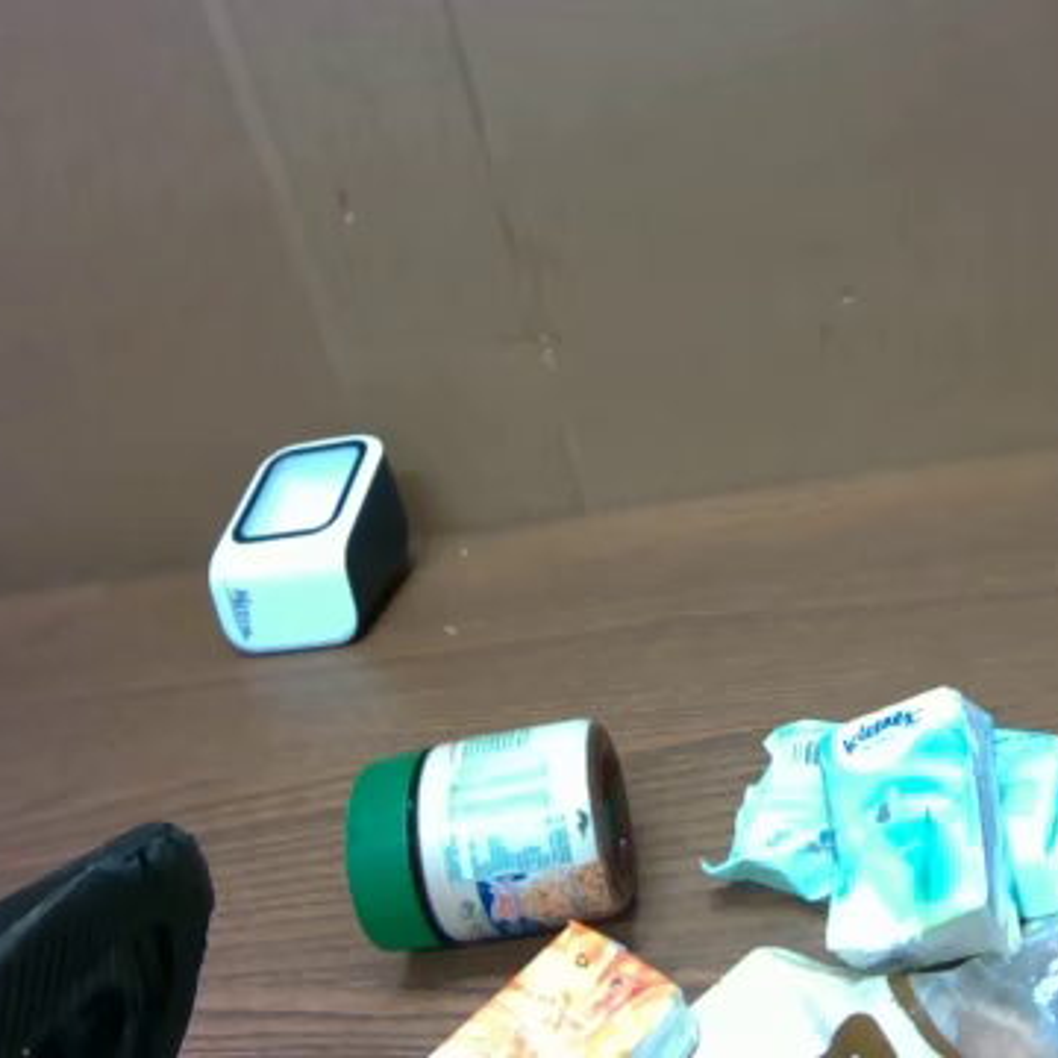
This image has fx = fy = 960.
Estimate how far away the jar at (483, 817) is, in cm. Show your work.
Physical size ~ 6.4 cm
Endpoints: (469, 737), (504, 934)
Size in the image = sqrt((504 - 469)**2 + (934 - 737)**2) = 200 px
Distance from the camera = focal length * physical size / size in the image = 960 * 6.4 / 200 = 30.7 cm
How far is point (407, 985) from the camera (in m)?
0.323
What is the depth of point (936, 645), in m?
0.435
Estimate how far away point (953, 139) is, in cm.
52.9
